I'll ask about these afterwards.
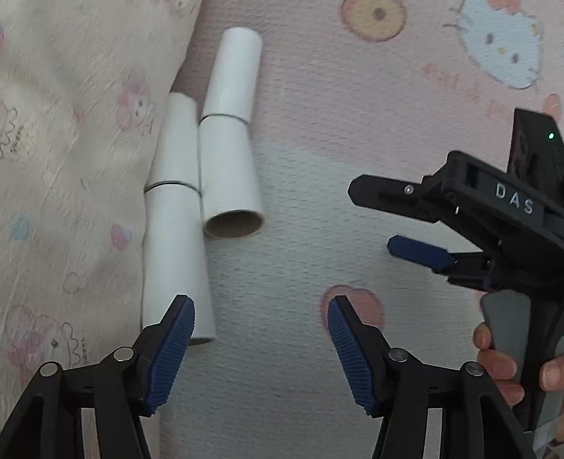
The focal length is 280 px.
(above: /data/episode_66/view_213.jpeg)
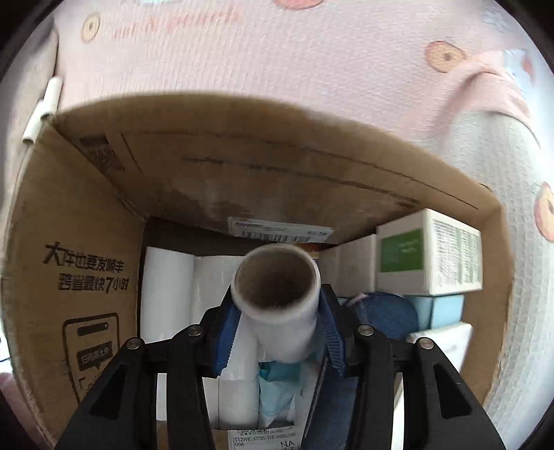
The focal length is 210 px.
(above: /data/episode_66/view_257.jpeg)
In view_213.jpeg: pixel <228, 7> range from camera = 0.211 meters
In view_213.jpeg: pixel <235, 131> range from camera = 0.217 meters
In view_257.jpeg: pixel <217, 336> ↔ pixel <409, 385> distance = 0.076 meters
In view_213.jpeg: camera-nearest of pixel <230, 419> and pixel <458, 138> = pixel <230, 419>
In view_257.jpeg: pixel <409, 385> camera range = 0.051 meters
